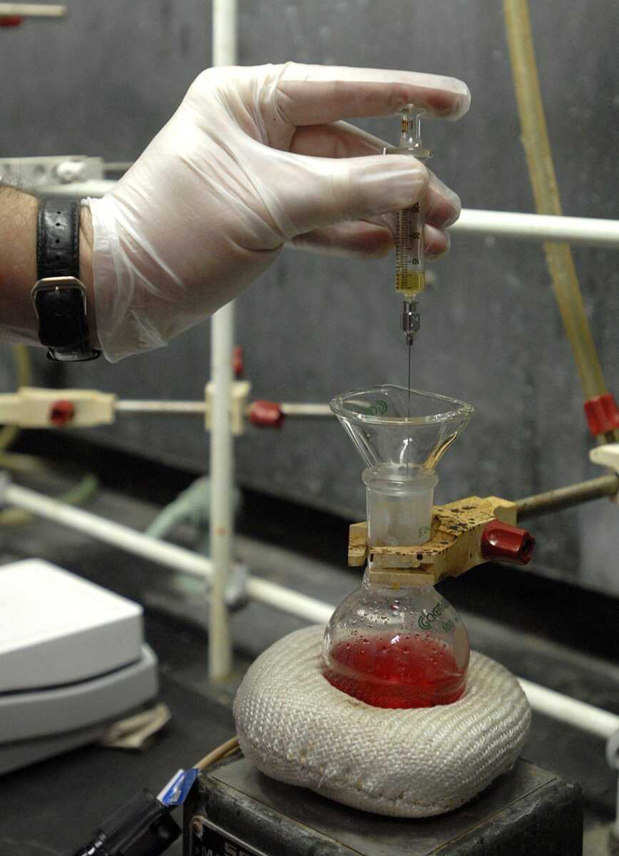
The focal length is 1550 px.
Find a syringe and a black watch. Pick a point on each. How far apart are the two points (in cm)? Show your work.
Syringe: at (411, 228), depth ≈ 65.1 cm
Black watch: at (61, 283), depth ≈ 64.0 cm
Gap in the image plane ≈ 14.7 cm
Depth gap = 65.1 − 64.0 = 1.1 cm
Total distance = √(gap in the image plane² + depth gap²) = √(14.7² + 1.1²) = 14.7 cm
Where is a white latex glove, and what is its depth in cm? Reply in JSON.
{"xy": [255, 191], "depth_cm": 63.6}
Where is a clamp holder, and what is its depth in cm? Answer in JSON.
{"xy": [446, 544], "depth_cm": 60.8}
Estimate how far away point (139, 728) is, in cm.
87.8
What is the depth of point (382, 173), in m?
0.621
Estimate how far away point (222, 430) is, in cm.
95.3
